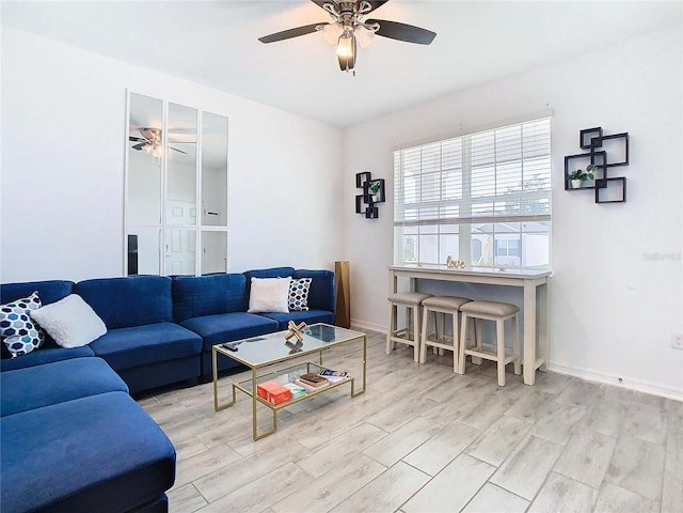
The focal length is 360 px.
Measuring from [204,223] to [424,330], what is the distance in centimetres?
241

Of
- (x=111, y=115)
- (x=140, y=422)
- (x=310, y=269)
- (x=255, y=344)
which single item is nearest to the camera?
(x=140, y=422)

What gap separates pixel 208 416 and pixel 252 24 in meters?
2.69

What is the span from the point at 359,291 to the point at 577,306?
246 cm

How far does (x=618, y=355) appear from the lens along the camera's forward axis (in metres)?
2.78

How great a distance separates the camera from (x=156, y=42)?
277cm

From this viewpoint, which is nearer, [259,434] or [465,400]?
[259,434]

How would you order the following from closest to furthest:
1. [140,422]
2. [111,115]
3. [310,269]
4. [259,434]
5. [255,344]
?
1. [140,422]
2. [259,434]
3. [255,344]
4. [111,115]
5. [310,269]

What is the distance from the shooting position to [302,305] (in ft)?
12.5

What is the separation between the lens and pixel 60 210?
281cm

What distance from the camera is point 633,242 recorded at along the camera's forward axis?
270cm

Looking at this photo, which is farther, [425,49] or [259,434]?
[425,49]

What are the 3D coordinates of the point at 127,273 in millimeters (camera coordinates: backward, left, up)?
(-3162, 1903, -147)

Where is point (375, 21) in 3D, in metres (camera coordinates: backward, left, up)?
(-2.12, -0.20, 1.40)

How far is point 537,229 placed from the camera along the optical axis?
3.20 m

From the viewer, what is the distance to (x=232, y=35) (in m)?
2.67

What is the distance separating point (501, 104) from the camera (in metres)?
3.38

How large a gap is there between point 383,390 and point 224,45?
9.67ft

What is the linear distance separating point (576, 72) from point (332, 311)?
3081 mm

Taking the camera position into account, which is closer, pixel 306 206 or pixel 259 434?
pixel 259 434

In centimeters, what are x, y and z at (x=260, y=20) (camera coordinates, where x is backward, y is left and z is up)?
(-248, 56, 164)

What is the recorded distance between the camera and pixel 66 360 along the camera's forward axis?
2.10 meters

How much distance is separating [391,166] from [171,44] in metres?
2.54
